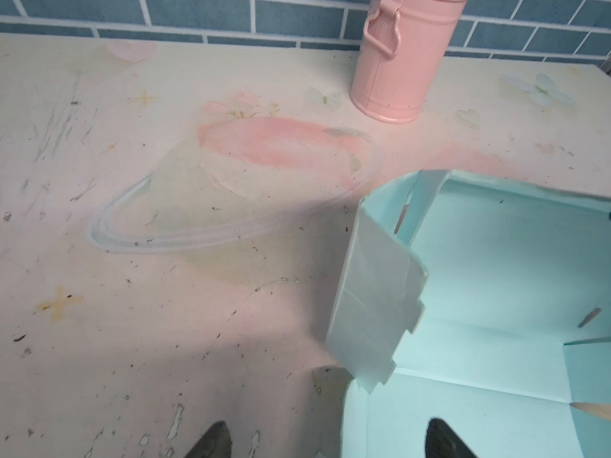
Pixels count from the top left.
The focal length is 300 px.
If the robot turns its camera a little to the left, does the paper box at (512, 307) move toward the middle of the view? No.
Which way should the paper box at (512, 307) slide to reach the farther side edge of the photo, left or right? Left.
